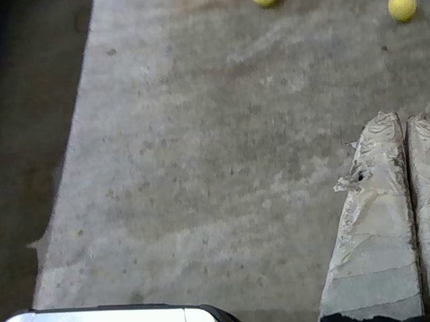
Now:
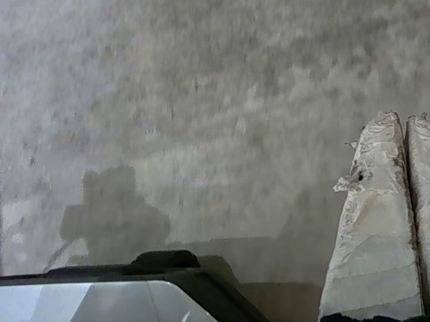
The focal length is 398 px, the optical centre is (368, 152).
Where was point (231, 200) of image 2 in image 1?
[251, 269]
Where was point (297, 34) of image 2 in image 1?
[318, 132]
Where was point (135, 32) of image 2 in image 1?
[187, 129]
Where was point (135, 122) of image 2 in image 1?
[176, 200]
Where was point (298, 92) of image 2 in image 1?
[317, 177]
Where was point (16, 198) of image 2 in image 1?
[59, 264]
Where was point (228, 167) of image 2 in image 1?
[252, 239]
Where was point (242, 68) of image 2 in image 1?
[271, 157]
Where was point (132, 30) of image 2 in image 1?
[185, 128]
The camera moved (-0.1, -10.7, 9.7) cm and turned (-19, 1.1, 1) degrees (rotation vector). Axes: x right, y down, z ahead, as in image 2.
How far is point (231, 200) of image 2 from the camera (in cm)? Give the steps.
In image 1: (251, 269)
Lens distortion: small
With the camera's turn undone = (251, 269) rotated by (19, -1.1, -1) degrees = (248, 136)
Disparity in y = 136 - 200 = -64 px
Pixels from centre = 136 - 152 = -16 px
Depth = (focal length × move down - pixels from centre × move ahead) / disparity = (398 × (-10.7) - (-16) × 9.7) / (-64) = (-4258.6 - (-155.2)) / (-64) = -4103.4 / (-64) = 64.1 cm
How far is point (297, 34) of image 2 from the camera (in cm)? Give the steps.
In image 1: (318, 132)
Lens distortion: small
With the camera's turn undone = (318, 132) rotated by (19, -1.1, -1) degrees = (304, -7)
Disparity in y = -7 - 34 = -41 px
Pixels from centre = -7 - 152 = -159 px
Depth = (focal length × move down - pixels from centre × move ahead) / disparity = (398 × (-10.7) - (-159) × 9.7) / (-41) = (-4258.6 - (-1542.3)) / (-41) = -2716.3 / (-41) = 66.3 cm
